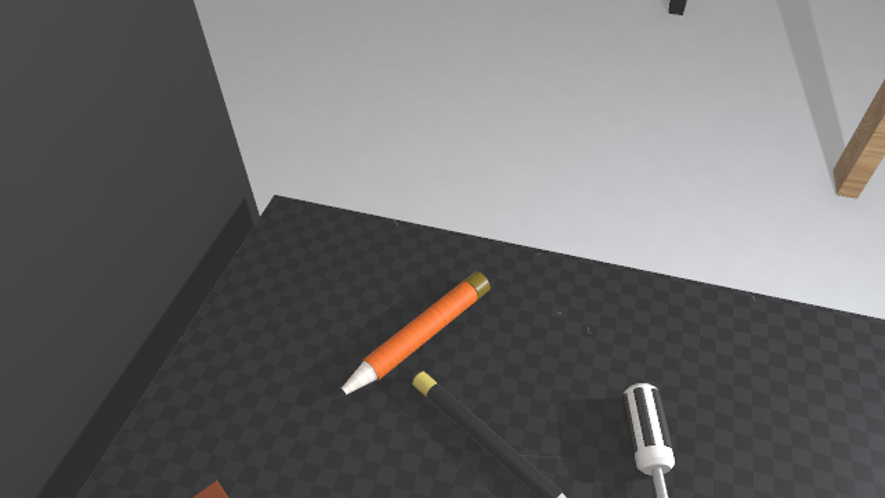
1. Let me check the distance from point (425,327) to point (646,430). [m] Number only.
0.152
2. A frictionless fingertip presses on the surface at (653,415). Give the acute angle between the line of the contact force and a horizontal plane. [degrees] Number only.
82
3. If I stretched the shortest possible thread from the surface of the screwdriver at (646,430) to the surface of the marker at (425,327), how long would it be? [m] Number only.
0.117
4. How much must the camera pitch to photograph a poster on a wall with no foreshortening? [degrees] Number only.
48
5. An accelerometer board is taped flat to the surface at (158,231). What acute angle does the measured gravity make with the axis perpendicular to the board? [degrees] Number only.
90
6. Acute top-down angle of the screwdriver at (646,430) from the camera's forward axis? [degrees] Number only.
1
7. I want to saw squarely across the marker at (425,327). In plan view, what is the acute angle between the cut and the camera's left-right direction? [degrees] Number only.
46
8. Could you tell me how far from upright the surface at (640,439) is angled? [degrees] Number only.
39
